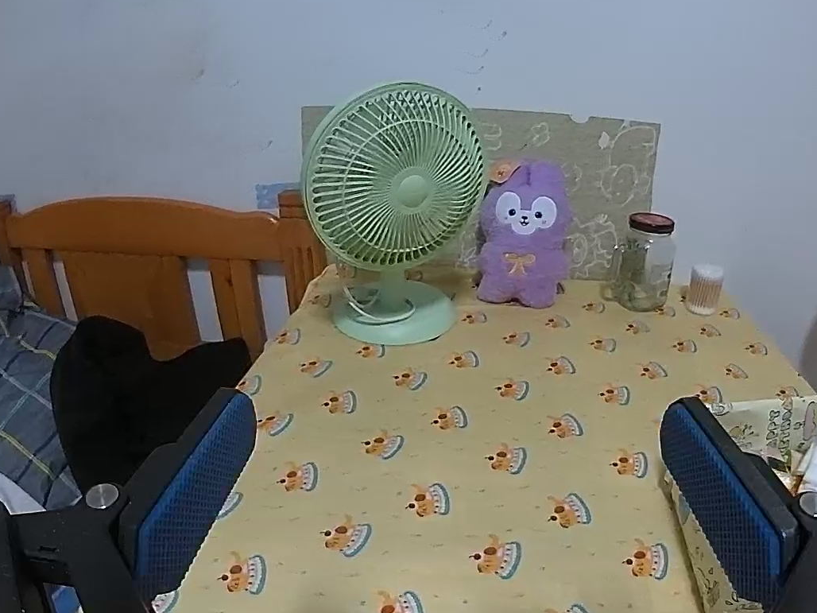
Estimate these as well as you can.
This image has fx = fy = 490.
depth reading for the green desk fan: 505 mm
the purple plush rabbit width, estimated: 122 mm
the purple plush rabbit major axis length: 220 mm
